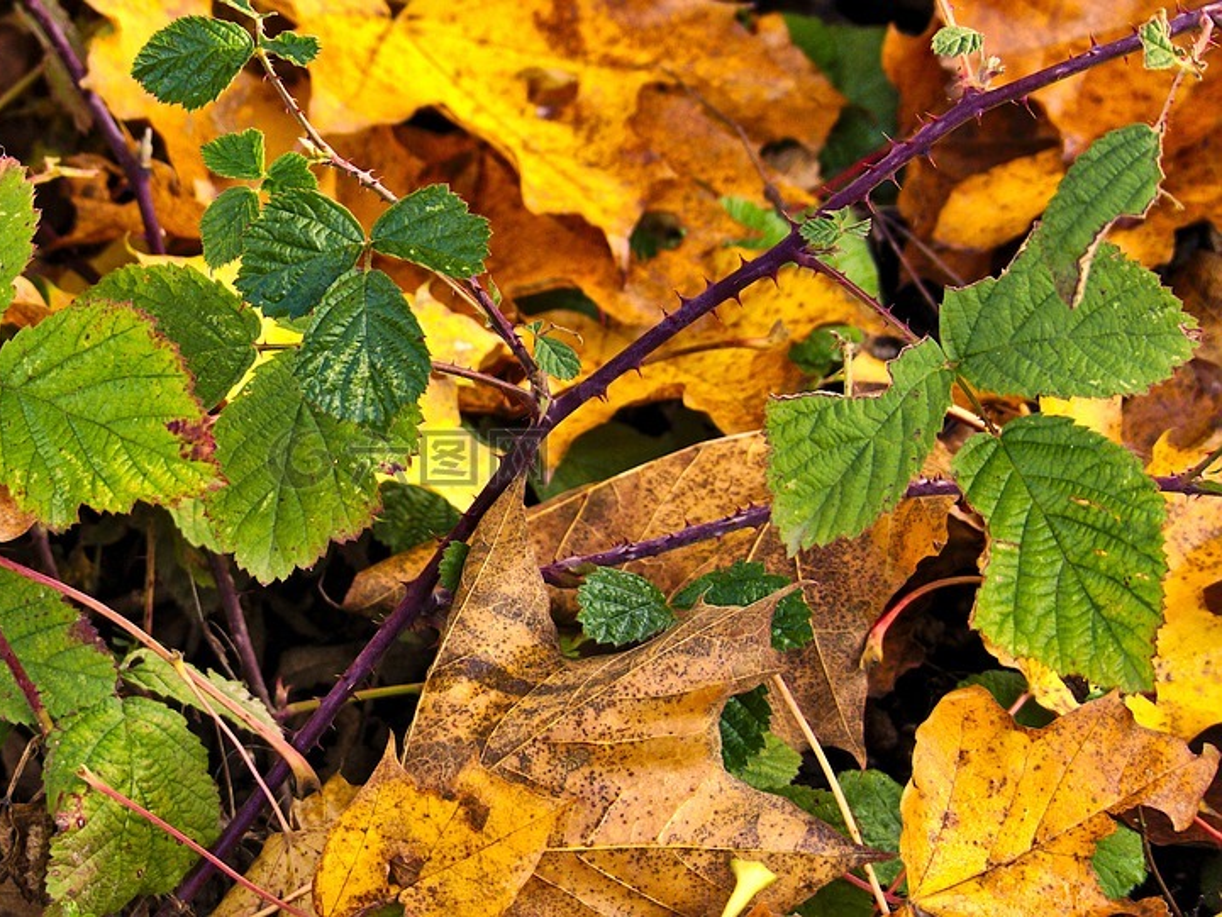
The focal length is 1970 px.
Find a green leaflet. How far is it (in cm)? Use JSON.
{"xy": [1066, 550], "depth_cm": 39.8}
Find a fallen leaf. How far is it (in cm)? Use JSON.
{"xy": [705, 500], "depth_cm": 48.7}
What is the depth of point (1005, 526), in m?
0.399
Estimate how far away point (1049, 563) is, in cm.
39.9
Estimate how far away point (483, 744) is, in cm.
42.6
